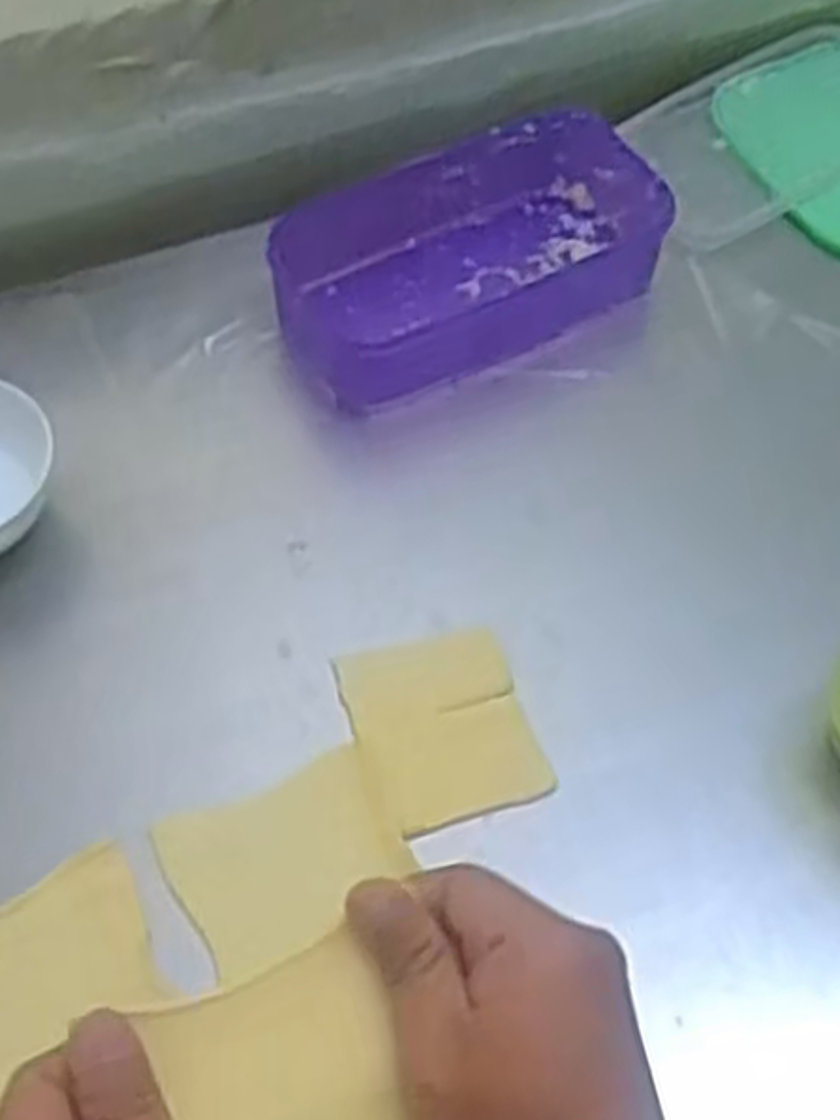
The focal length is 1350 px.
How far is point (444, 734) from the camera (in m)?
0.61
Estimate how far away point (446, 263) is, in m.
0.72
